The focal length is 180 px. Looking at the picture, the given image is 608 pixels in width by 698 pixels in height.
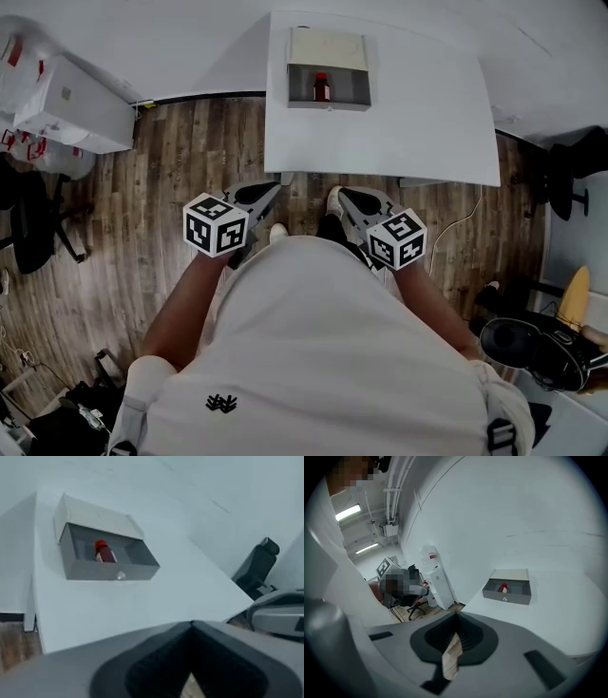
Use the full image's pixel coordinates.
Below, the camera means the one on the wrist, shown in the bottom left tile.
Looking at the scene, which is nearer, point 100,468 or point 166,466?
point 100,468

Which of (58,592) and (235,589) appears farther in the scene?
(235,589)

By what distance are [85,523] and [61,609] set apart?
207 mm

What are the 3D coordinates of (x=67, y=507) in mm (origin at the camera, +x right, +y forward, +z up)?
(-210, 392, 156)

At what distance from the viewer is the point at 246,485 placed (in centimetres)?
97.7

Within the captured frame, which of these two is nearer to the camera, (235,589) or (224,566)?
(235,589)

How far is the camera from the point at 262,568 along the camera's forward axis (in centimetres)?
201.1

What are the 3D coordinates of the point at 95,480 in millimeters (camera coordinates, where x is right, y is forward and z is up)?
(-222, 579, 338)

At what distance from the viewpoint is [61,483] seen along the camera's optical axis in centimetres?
53.0

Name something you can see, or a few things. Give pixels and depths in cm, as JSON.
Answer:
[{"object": "bottle", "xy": [103, 549], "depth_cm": 40.9}, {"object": "box", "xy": [120, 571], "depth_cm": 38.9}]

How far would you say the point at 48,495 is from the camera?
523mm

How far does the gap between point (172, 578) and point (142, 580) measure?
138 mm

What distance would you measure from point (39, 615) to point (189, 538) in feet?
3.262

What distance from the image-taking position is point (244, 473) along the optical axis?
87.3cm

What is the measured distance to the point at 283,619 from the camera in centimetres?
16.3

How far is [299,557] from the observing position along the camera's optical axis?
185.4 cm

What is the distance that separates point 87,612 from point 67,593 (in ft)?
0.163

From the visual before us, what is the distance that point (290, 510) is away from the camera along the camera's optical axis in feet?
5.556
